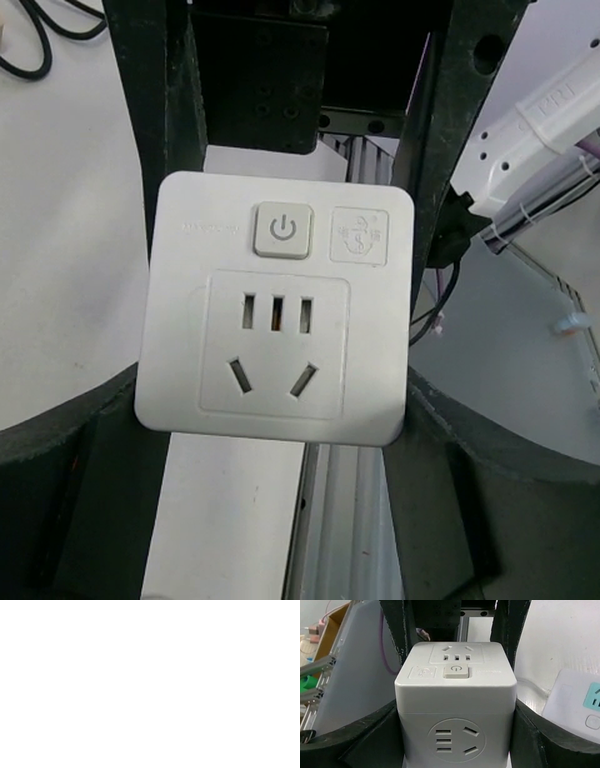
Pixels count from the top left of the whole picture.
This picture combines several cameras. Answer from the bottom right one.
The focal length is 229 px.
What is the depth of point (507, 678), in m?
0.109
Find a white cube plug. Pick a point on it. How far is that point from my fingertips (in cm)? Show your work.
Where the fingertips would meet: at (458, 698), depth ≈ 14.9 cm
White cube plug: at (456, 684), depth ≈ 10.5 cm
Ahead = object depth − fingertip depth = 10.5 − 14.9 = -4.4 cm
Right of the fingertips ≈ 0.1 cm
Down from the fingertips ≈ -1.2 cm
Total distance = √(ahead² + right² + down²) = √((-4.4)² + 0.1² + (-1.2)²) = 4.6 cm
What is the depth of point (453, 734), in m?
0.115
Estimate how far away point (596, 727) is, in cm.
26.1
